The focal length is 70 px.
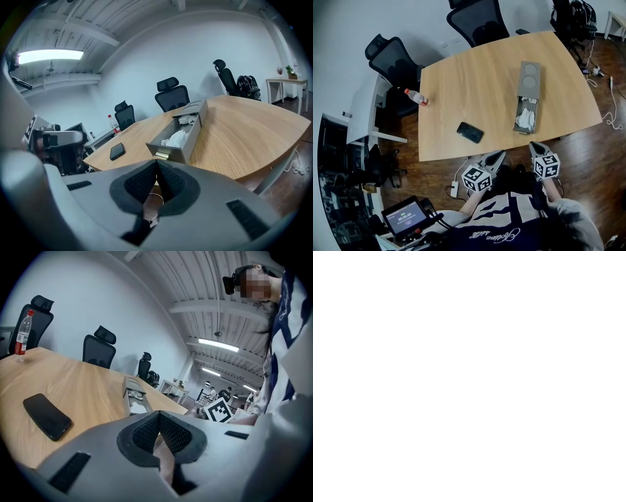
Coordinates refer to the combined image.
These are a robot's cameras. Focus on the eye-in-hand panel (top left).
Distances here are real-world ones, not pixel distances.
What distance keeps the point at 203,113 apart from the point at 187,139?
0.668 ft

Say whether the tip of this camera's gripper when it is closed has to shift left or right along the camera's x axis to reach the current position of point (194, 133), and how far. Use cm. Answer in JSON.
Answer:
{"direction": "right", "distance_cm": 11.8}

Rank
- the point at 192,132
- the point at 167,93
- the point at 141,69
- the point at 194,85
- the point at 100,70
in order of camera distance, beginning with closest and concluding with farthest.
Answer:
the point at 192,132 → the point at 167,93 → the point at 194,85 → the point at 141,69 → the point at 100,70

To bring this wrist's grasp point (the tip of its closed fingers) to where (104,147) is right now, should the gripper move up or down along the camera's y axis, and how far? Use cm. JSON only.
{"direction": "down", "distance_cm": 13.5}

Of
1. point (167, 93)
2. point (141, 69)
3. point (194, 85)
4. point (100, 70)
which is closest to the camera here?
point (167, 93)

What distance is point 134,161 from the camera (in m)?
0.234

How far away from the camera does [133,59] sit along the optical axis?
138.1 centimetres

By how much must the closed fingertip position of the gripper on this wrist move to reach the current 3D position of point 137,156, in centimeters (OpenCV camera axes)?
(-6.2, 6.4, 15.2)

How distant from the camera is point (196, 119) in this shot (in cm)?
22.0

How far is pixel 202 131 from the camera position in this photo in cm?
23.5

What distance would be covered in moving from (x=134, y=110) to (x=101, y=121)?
140.4 cm

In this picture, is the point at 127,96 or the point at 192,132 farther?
the point at 127,96

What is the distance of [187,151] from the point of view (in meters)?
0.154

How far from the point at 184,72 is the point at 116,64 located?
5.759 ft

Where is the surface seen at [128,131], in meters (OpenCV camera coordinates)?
(-0.277, 0.070, 0.704)

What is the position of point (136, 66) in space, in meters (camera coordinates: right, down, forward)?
(-0.456, -1.351, 1.431)

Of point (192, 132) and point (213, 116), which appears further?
point (213, 116)

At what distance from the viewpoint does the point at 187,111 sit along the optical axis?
0.981 feet

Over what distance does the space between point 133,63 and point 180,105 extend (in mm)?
1502

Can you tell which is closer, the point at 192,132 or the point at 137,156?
the point at 192,132

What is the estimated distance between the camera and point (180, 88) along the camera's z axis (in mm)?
1066

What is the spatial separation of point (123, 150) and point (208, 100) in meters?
0.767

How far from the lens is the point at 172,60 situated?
3.924ft

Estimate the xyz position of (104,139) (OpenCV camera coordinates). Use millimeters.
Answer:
(-1151, 322, 1447)

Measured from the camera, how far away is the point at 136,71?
4.842ft

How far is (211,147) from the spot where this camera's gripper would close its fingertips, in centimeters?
15.3

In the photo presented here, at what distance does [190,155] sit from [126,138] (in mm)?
474
